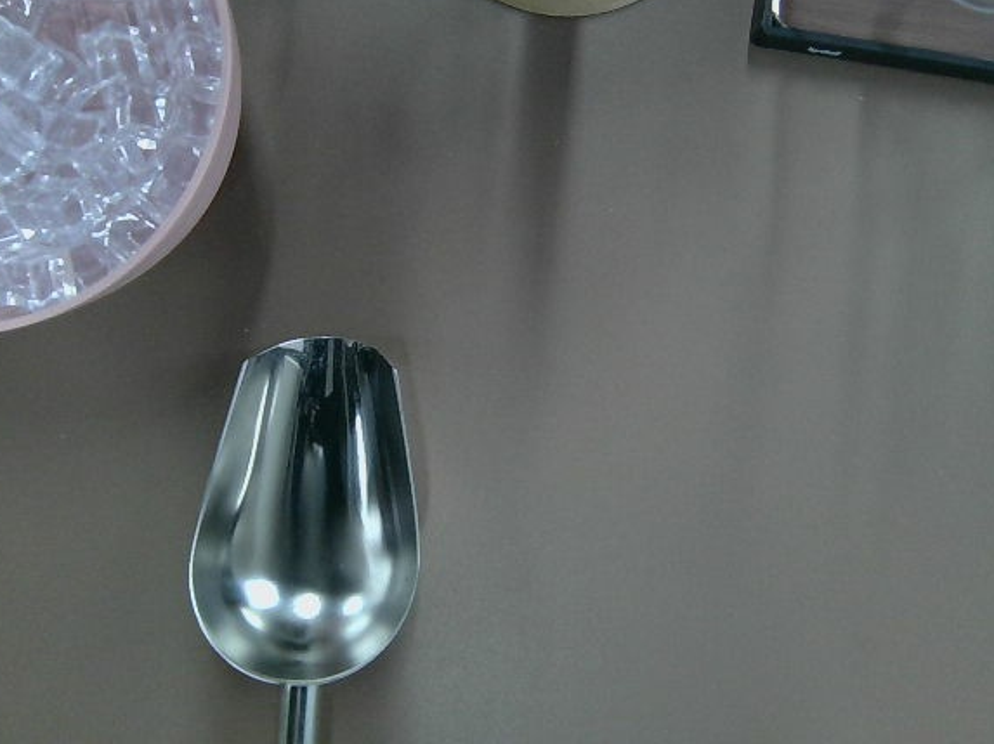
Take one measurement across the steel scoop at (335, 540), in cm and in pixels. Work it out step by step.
Real span ≈ 9.7 cm
Opposite edges: (193, 540), (418, 540)
Span in pixels = 418 - 193 = 225 px
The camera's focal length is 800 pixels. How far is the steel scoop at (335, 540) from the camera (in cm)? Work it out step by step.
Depth = focal length · real span / span in pixels = 800 · 9.7 / 225 = 34.5 cm
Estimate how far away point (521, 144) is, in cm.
38.7
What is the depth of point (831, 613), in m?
0.391
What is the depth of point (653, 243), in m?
0.389
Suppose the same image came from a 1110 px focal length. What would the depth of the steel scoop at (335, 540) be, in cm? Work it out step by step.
Depth = focal length · real span / span in pixels = 1110 · 9.7 / 225 = 47.9 cm
